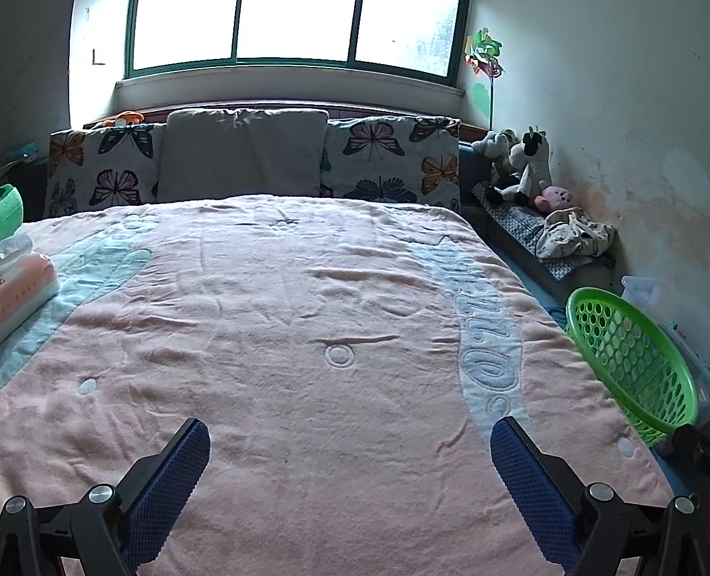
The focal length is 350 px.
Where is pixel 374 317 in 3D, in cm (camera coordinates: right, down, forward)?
(2.0, 3.0, 35.6)

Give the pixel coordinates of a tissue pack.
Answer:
[0,291]

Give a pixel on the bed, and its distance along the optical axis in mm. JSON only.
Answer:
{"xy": [292, 334], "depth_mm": 318}

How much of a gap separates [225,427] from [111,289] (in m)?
0.255

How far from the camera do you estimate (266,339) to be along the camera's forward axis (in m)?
0.307

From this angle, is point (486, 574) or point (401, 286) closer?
point (486, 574)

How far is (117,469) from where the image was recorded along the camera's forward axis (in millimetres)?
175

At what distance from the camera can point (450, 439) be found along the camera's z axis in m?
0.241

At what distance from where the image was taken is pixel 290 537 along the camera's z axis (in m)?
0.164

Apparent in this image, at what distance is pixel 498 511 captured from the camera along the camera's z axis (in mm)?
188

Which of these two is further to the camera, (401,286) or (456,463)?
(401,286)

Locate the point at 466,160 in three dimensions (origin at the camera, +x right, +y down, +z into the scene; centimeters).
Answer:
(48.4, -56.4, 140.0)

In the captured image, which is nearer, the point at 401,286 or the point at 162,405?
the point at 162,405

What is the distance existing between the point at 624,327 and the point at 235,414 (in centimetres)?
59.4

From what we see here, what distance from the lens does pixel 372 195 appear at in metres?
1.235

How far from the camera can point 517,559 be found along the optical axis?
15.7 cm

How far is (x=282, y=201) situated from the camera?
606 millimetres

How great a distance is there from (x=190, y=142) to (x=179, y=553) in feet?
4.036

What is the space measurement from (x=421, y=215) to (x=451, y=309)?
0.291 m
